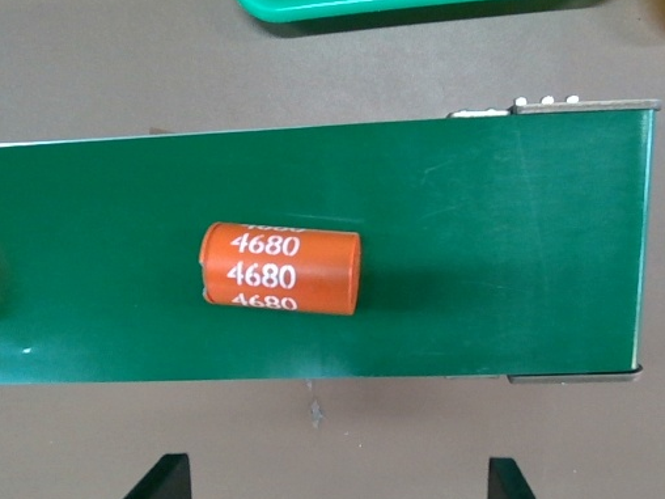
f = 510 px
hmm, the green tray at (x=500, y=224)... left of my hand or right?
right
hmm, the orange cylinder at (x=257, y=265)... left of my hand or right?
left
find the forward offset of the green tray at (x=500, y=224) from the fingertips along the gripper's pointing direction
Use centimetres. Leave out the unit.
13.1
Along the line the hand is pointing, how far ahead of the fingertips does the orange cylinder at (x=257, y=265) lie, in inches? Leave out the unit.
3.9
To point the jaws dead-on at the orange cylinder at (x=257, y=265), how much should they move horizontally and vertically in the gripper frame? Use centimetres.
left: 4.9; up: 5.9
